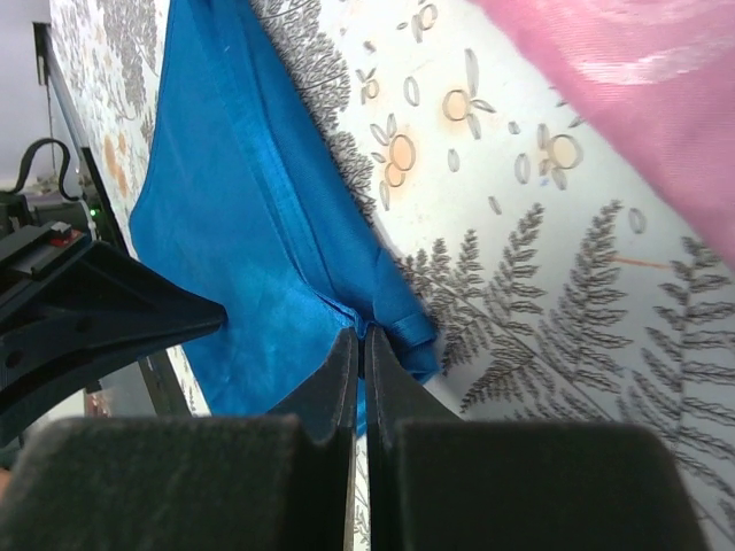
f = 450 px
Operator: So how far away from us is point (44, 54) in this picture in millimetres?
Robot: 618 mm
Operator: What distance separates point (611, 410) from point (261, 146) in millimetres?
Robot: 160 mm
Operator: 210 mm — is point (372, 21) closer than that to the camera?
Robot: Yep
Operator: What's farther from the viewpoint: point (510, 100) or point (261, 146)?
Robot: Point (261, 146)
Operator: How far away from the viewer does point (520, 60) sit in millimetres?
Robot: 106 mm
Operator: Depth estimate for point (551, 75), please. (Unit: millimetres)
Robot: 92 mm
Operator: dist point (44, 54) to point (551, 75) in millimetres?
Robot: 766 mm
